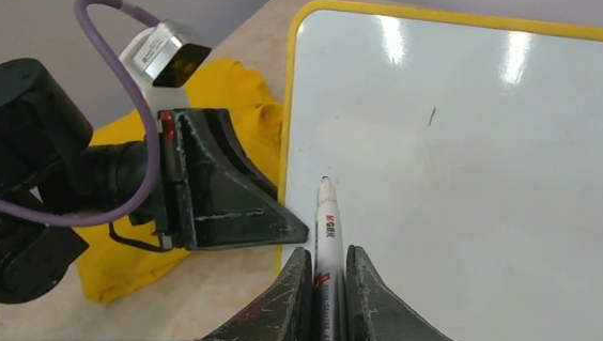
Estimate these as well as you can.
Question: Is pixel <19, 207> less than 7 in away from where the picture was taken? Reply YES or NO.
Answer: NO

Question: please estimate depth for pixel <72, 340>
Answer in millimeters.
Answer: 486 mm

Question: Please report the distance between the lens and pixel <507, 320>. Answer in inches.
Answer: 10 in

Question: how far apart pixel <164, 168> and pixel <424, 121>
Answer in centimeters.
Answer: 18 cm

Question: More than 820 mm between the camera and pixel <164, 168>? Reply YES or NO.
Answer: NO

